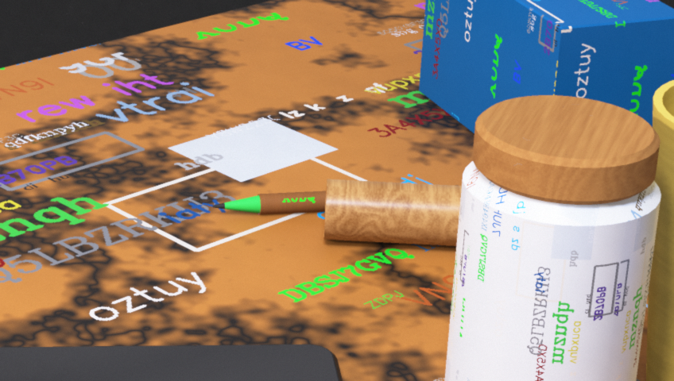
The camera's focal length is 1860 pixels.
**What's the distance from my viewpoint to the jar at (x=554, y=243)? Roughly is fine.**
56 centimetres.

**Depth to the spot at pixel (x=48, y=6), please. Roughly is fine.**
332 centimetres.

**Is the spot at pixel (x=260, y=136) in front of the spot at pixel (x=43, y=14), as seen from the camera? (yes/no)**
Yes.

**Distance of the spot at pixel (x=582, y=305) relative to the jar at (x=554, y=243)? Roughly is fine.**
2 centimetres.

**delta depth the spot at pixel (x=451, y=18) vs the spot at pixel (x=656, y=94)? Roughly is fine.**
26 centimetres.

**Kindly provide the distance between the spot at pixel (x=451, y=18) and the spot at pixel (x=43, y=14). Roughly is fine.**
248 centimetres.

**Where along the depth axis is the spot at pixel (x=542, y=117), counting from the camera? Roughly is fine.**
59 centimetres.

